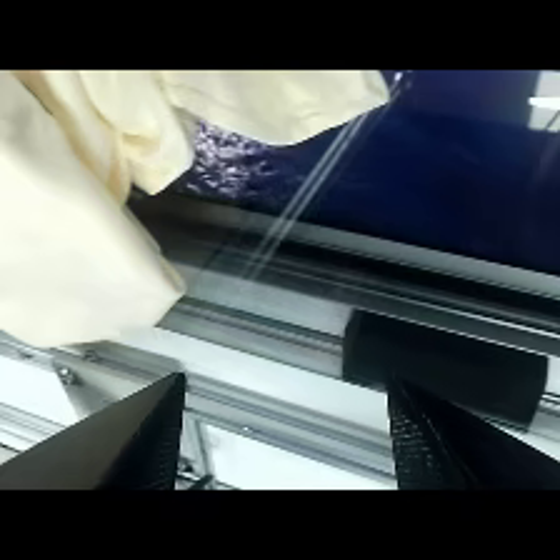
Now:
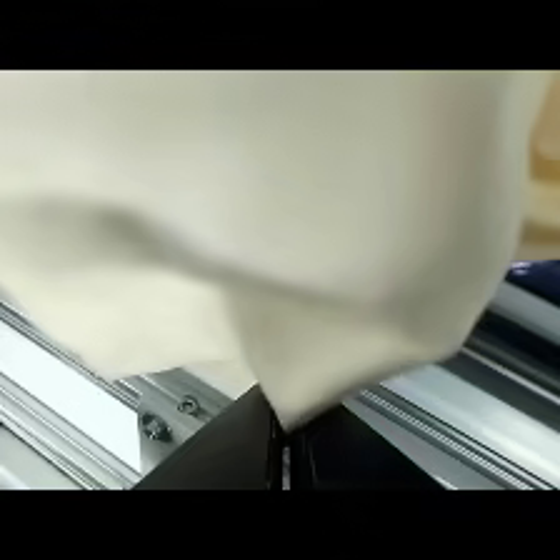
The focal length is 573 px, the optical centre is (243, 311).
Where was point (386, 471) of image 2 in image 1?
on the gripper
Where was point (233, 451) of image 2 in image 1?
on the gripper
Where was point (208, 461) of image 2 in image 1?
on the gripper
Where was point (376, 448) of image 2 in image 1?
on the gripper
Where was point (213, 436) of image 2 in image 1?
on the gripper
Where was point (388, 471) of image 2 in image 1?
on the gripper
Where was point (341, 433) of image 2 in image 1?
on the gripper
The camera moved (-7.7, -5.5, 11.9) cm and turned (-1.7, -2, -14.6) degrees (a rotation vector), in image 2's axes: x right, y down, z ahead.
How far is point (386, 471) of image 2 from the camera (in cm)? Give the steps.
Same point in image 1: it moves with the camera, so can't triangulate
Estimated depth ≈ 11.0 cm
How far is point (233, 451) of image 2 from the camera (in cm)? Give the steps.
Same point in image 1: it moves with the camera, so can't triangulate
Estimated depth ≈ 11.7 cm
